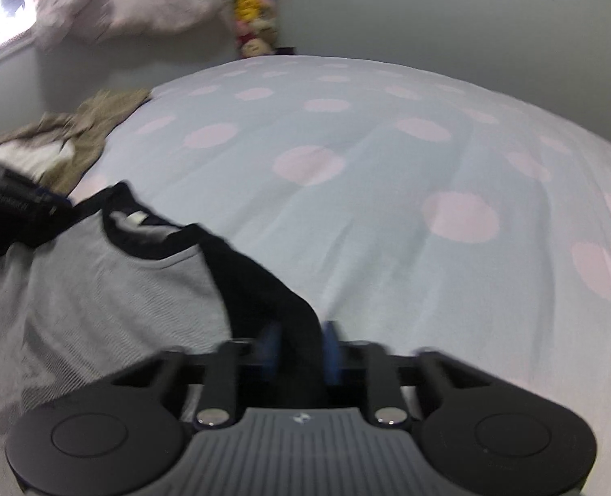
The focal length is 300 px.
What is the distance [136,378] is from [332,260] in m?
0.135

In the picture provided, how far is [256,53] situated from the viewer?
143.0 cm

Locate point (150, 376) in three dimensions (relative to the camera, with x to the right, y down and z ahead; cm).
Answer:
(-4.4, 3.6, 7.3)

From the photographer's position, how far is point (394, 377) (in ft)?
0.239

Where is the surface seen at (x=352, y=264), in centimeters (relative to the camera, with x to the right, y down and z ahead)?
(2.8, 1.0, 18.3)

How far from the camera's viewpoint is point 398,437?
1.92 inches

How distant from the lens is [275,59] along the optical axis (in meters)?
0.781

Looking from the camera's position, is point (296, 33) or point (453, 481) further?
point (296, 33)

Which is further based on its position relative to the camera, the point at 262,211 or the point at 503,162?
the point at 503,162

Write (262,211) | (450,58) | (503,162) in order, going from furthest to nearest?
(450,58) > (503,162) > (262,211)

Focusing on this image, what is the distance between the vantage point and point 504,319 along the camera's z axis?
0.479 ft

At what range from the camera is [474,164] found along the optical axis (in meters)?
0.273

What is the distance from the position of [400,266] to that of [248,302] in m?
0.094

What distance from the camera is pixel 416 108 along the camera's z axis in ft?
1.303

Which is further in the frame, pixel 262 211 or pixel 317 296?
pixel 262 211

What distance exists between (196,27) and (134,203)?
1.535m

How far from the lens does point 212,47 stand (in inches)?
53.71

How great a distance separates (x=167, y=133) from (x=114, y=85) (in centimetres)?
114.8

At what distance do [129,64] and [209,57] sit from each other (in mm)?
475

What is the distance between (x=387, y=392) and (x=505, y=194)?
0.250 m

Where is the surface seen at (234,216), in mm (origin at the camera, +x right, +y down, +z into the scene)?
(-52, -24, 222)

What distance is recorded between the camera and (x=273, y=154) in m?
0.290

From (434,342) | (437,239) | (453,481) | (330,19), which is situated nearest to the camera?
(453,481)
